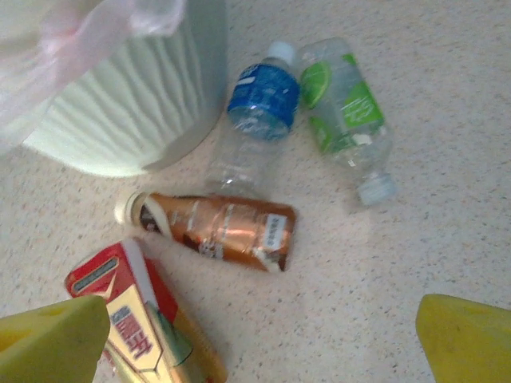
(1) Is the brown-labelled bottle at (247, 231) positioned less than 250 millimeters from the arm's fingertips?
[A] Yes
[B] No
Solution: [A]
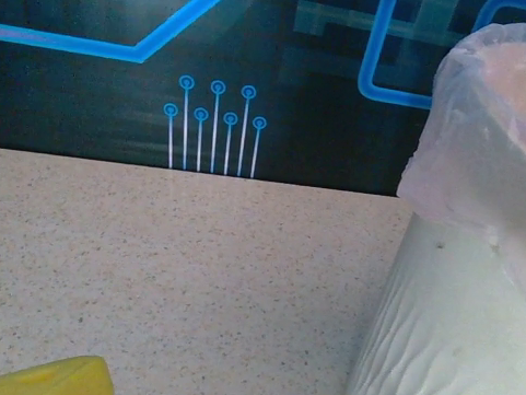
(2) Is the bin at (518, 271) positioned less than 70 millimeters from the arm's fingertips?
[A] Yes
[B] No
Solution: [B]
